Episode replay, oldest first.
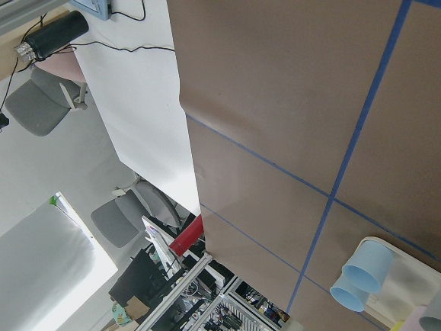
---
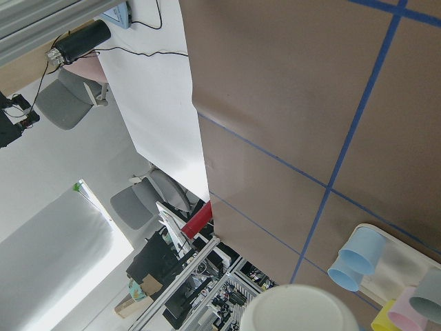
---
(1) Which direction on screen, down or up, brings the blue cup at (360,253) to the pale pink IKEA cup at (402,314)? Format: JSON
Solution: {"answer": "down"}
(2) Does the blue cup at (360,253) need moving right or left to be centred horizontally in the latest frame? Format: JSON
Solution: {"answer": "left"}
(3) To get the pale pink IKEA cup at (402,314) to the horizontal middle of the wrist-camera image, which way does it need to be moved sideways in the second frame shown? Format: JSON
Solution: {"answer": "left"}
